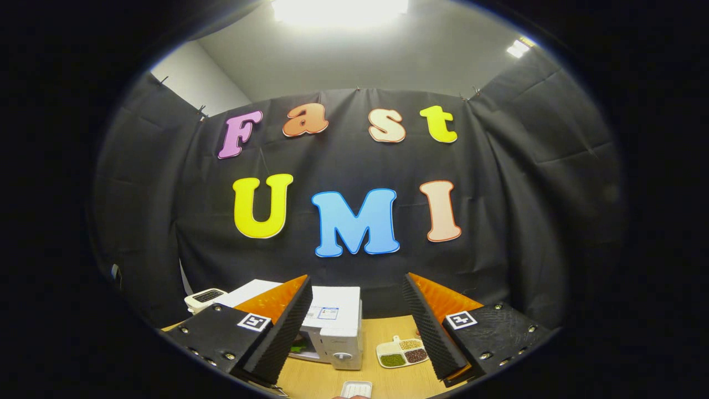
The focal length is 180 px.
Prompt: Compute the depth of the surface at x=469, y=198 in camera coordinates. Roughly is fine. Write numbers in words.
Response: twenty-eight inches

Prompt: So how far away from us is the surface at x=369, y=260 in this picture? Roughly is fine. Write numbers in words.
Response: twenty-seven inches

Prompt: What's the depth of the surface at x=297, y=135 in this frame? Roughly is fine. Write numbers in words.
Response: twenty-eight inches

